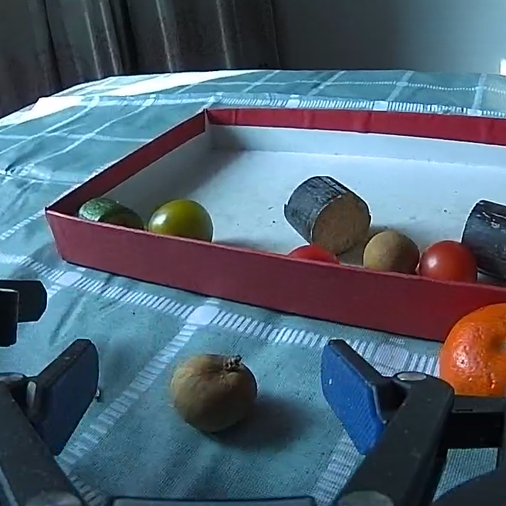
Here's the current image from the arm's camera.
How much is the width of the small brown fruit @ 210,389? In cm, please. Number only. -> 2.9
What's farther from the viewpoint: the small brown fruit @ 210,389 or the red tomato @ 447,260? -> red tomato
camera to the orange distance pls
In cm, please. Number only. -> 15.1
